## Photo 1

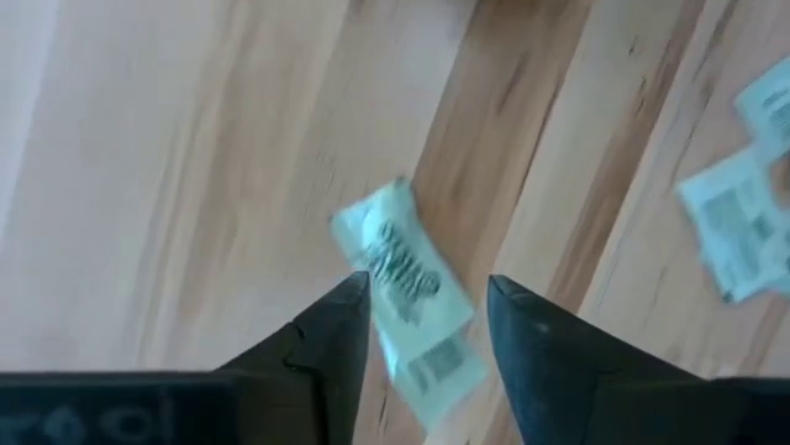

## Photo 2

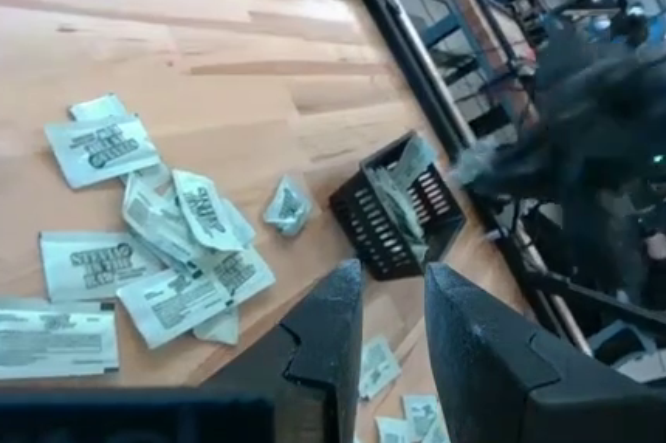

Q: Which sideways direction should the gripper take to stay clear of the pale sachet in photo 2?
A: Right
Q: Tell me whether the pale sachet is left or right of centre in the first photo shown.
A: Right
